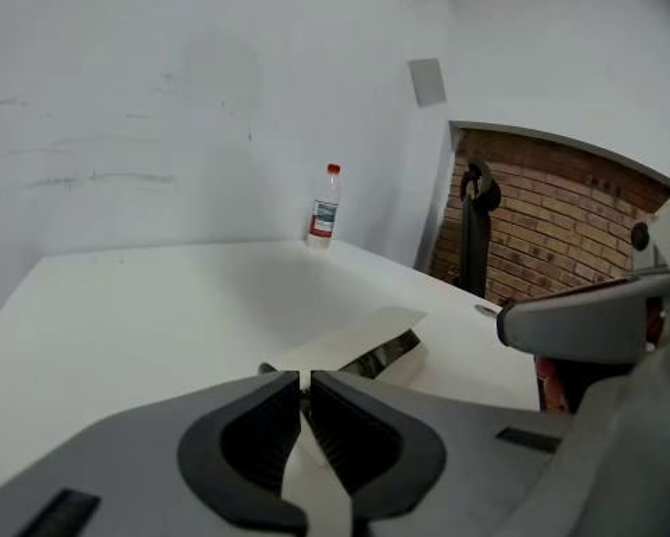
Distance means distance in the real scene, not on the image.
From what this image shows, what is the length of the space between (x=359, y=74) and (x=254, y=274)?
2.515 feet

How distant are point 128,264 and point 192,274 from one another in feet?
0.395

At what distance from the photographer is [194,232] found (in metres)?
0.396

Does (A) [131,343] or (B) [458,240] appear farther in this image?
(B) [458,240]

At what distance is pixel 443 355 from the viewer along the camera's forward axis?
0.245m

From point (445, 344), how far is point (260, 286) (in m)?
0.282

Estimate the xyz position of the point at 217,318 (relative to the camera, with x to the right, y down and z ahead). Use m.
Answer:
(-0.132, 0.058, 0.211)

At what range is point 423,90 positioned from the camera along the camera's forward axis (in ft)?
2.735

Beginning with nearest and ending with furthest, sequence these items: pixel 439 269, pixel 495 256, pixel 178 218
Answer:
pixel 178 218
pixel 495 256
pixel 439 269

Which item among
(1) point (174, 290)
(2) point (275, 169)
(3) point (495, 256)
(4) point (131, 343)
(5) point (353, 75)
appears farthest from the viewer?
(3) point (495, 256)

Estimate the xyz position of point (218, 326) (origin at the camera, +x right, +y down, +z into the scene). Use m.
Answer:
(-0.124, 0.065, 0.200)

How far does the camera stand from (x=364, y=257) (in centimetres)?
60.4

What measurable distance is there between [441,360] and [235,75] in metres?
0.643

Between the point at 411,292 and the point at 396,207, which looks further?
the point at 396,207

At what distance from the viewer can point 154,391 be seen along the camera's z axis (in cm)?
11.0

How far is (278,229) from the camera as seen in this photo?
1.856ft

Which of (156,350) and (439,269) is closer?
(156,350)

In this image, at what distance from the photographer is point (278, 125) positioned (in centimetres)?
45.0

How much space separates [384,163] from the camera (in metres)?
0.846

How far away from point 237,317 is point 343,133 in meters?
0.656

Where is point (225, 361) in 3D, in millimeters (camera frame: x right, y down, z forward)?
(-96, 85, 163)

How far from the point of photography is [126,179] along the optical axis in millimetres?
256

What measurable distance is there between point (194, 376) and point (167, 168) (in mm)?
398
